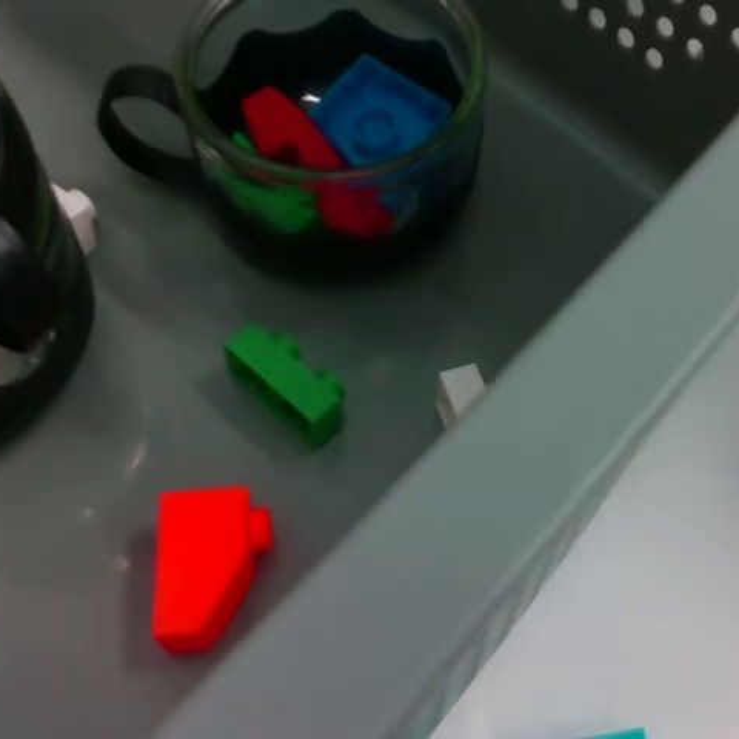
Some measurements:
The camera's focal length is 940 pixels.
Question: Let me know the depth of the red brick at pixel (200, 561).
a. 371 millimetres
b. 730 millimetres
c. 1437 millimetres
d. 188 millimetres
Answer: d

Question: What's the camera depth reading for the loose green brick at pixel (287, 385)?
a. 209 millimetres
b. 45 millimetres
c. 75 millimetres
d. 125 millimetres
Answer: a

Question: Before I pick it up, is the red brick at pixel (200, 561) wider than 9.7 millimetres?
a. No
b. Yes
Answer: b

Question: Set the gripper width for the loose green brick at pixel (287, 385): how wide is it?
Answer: 13 millimetres.

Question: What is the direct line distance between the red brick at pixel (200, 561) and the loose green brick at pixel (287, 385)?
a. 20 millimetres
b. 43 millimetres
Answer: b

